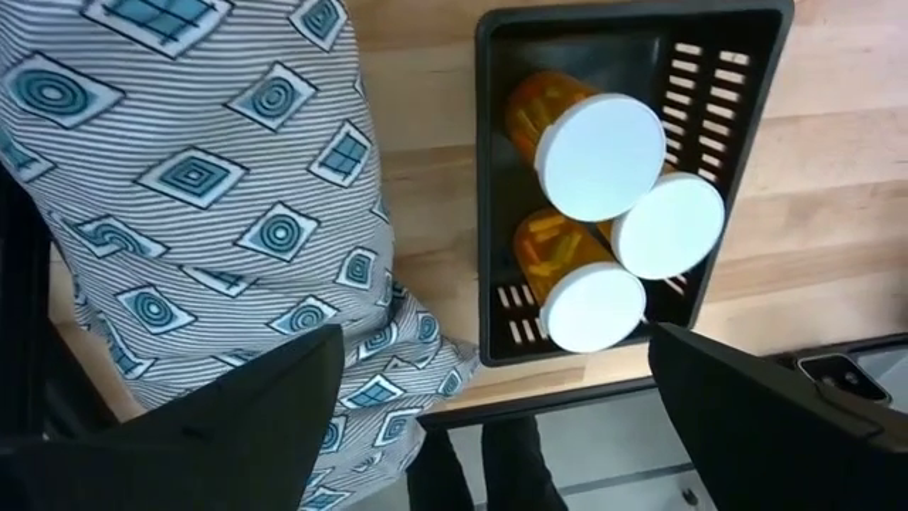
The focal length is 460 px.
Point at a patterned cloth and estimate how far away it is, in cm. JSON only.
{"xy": [190, 149], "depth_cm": 10.7}
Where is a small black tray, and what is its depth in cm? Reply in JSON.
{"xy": [683, 54], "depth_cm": 19.4}
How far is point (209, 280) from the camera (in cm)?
12.7
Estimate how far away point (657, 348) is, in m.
0.104
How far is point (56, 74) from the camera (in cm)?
8.9
